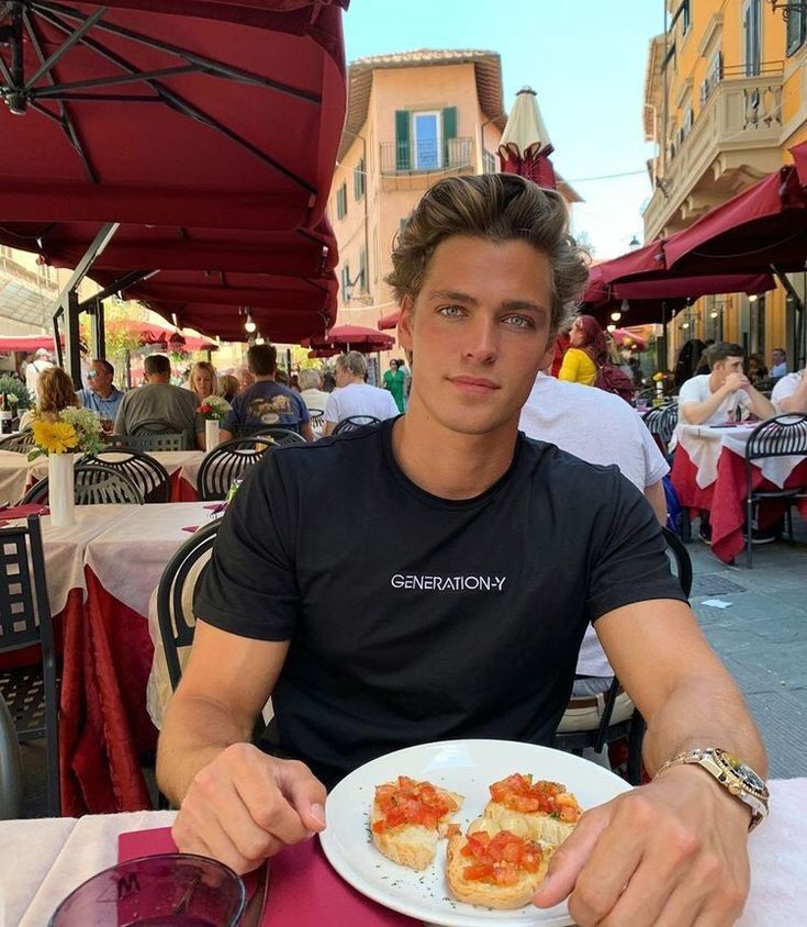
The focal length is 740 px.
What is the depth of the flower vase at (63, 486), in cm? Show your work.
Opposite edges: (61, 453), (61, 526)
Actual span ≈ 32.6 cm
Span in the image = 526 - 453 = 73 px
Depth = focal length · actual span / span in the image = 740 · 32.6 / 73 = 330.5 cm
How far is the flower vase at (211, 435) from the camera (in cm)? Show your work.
Opposite edges: (210, 419), (210, 451)
Actual span ≈ 27.5 cm
Span in the image = 451 - 419 = 32 px
Depth = focal length · actual span / span in the image = 740 · 27.5 / 32 = 635.9 cm
